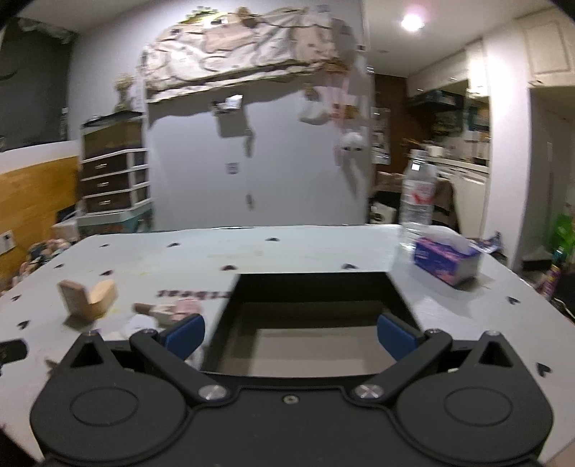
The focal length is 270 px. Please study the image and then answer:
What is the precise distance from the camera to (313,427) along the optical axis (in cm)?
4.4

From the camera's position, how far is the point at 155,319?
13.04 inches

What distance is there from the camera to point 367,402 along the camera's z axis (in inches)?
1.99

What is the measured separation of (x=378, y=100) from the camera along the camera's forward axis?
284.8cm

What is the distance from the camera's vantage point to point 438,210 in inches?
45.80

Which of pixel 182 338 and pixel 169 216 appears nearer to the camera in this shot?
pixel 182 338

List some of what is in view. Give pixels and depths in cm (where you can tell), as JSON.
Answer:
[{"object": "tissue pack", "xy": [445, 257], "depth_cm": 41.0}, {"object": "black box", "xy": [316, 287], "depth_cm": 34.4}, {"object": "water bottle", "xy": [417, 197]}, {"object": "wooden stand", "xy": [88, 297]}]

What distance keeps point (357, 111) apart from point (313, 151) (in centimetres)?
28.8

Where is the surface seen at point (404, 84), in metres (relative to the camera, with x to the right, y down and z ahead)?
(1.414, -2.091, 2.714)

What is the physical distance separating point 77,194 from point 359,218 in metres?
1.631

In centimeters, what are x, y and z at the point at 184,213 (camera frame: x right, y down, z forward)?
(-56.4, -18.8, 130.2)

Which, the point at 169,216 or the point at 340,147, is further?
the point at 169,216

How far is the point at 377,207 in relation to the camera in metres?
1.237

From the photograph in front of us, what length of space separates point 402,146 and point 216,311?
3305mm

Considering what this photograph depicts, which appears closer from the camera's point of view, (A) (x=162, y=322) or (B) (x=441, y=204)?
(A) (x=162, y=322)

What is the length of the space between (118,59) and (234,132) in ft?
2.897

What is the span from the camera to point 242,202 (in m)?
1.285

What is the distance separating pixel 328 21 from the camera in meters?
0.895
